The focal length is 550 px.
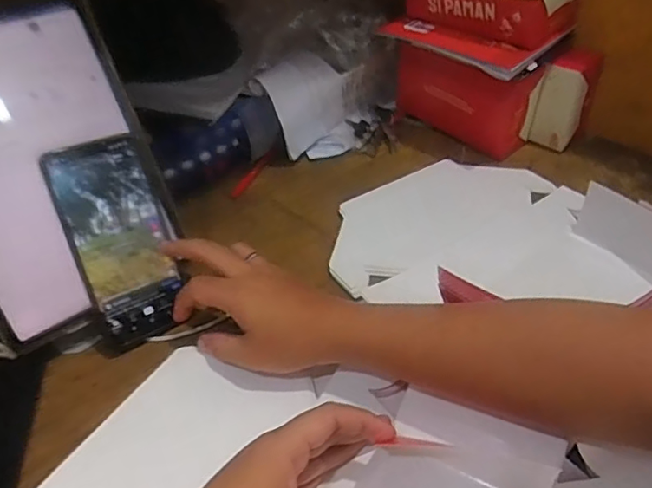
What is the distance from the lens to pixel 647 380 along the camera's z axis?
294mm

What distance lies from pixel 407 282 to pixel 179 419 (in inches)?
9.24

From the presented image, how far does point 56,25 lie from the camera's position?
0.45 m

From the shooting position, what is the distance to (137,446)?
402mm

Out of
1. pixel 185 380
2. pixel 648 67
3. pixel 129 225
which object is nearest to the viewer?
pixel 185 380

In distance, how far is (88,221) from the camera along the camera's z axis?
0.46m

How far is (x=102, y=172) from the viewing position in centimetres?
46.8

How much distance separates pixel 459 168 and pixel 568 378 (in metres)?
0.39

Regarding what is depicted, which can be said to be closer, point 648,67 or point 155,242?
point 155,242

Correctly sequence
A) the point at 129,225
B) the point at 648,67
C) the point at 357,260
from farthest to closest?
the point at 648,67 > the point at 357,260 > the point at 129,225

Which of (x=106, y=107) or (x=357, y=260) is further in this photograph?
(x=357, y=260)

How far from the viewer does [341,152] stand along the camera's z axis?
2.359ft

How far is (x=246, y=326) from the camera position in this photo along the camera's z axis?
41.8cm

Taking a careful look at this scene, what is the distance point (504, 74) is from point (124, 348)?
46.5cm

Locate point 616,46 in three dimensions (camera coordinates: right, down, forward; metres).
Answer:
(0.369, -0.252, 0.670)

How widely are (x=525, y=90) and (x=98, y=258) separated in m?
0.48

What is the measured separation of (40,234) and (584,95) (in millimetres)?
592

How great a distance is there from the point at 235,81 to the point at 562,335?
0.48m

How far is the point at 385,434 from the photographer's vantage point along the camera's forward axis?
13.61 inches

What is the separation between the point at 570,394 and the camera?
0.33 metres

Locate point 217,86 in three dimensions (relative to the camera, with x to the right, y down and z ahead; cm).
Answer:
(-12.8, -18.6, 64.4)

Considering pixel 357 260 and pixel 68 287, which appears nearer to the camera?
pixel 68 287

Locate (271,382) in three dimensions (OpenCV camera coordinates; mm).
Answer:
(-42, 109, 444)
